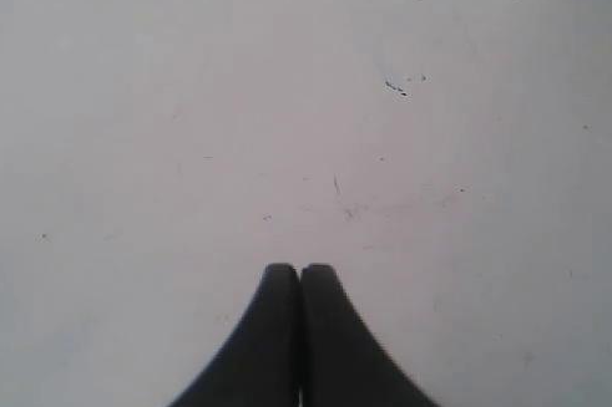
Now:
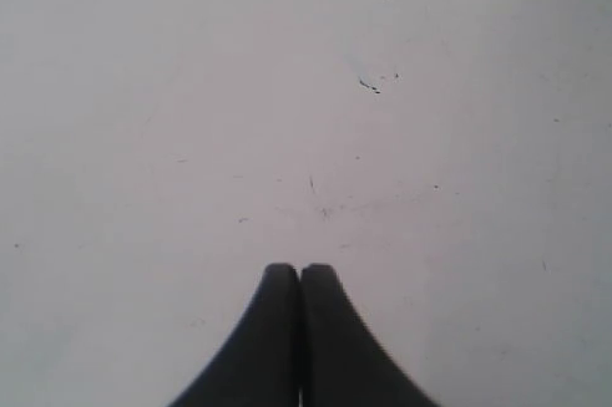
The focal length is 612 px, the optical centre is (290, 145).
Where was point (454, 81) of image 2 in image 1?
[480, 85]
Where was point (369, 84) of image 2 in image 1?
[395, 85]
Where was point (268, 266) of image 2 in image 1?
on the gripper
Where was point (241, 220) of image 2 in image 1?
[264, 218]
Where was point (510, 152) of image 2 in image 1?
[536, 158]
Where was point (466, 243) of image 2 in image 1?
[489, 248]
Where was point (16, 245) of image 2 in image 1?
[44, 235]
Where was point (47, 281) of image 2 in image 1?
[73, 272]
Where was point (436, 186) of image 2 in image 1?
[460, 190]
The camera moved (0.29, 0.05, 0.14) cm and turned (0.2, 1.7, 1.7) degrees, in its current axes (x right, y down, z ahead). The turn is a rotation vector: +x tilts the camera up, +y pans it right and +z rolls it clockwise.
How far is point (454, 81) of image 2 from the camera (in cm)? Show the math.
Match in image 1: (480, 85)
Lens distortion: small
Without the rotation = (480, 85) rotated by (-0.2, -1.7, -1.7) degrees = (458, 82)
Shift in x = 458 − 454 = 4 px, too small to triangulate
Depth ≈ 31.3 cm
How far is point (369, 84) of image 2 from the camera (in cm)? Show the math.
Match in image 1: (395, 85)
Lens distortion: small
Without the rotation = (395, 85) rotated by (-0.2, -1.7, -1.7) degrees = (375, 85)
Shift in x = 375 − 369 = 6 px, too small to triangulate
Depth ≈ 31.4 cm
